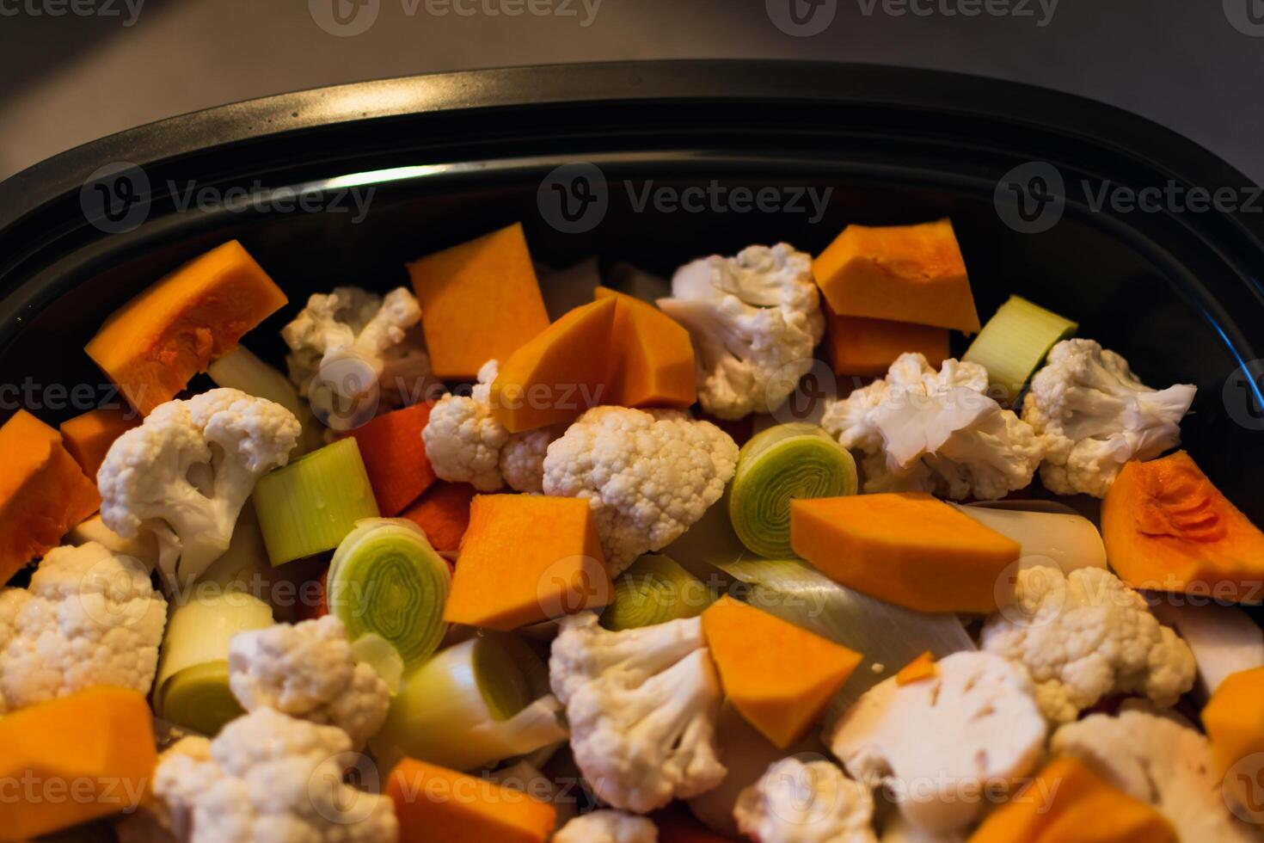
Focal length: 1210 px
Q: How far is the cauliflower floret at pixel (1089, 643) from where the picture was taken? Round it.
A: Approx. 27 cm
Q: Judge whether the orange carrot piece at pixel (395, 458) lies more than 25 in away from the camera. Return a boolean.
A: False
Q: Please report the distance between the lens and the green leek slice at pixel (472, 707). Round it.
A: Approx. 27 cm
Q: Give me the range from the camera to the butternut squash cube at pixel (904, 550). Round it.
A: Approx. 27 cm
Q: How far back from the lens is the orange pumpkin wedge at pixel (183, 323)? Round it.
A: Approx. 29 cm
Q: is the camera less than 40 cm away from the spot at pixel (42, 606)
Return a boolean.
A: True
